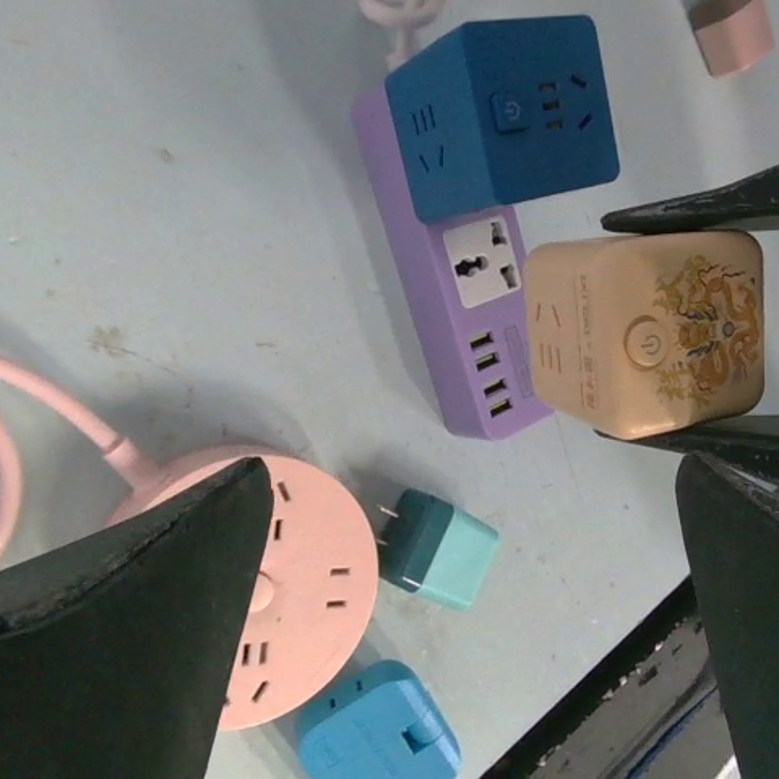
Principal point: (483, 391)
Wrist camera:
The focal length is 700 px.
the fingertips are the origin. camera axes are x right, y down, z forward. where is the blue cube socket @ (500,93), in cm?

[0.8, -11.6, 7.9]

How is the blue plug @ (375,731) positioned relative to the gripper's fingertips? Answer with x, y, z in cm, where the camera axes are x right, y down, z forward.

[-4.2, 12.3, 13.8]

